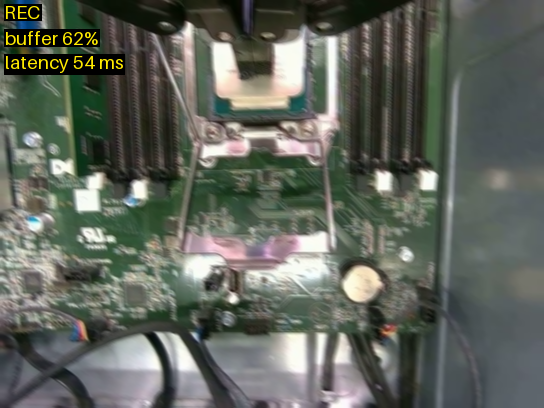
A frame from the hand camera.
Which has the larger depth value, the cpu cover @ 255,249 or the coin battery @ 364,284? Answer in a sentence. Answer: That's the coin battery.
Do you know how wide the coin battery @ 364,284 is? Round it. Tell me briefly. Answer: The coin battery @ 364,284: about 1 inch.
